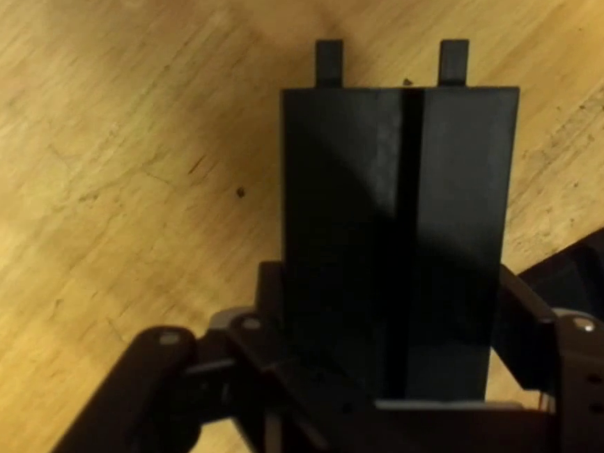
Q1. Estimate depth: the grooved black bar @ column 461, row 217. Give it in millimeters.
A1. 146 mm.

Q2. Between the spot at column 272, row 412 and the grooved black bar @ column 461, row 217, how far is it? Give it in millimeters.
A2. 79 mm.

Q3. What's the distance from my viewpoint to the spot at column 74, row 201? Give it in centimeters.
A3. 23.0 cm.

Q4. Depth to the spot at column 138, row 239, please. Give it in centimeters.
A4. 24.0 cm.

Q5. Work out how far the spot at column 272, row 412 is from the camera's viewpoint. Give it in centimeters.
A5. 10.1 cm.

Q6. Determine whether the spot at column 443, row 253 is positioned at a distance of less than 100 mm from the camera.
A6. No.

